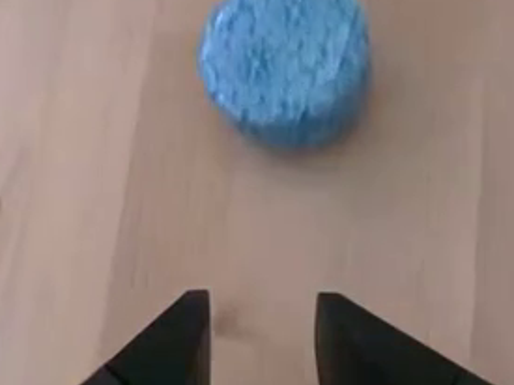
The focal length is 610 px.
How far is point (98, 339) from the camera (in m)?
0.240
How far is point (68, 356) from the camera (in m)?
0.242
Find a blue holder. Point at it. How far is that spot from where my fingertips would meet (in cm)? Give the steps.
Where the fingertips would meet: pixel (272, 320), depth ≈ 10.9 cm
Blue holder: pixel (285, 55), depth ≈ 20.5 cm
Forward = object depth − fingertip depth = 20.5 − 10.9 = 9.6 cm
Right of the fingertips ≈ 1.4 cm
Down from the fingertips ≈ -7.3 cm
Total distance = √(forward² + right² + down²) = √(9.6² + 1.4² + (-7.3)²) = 12.1 cm
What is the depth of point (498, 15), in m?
0.227
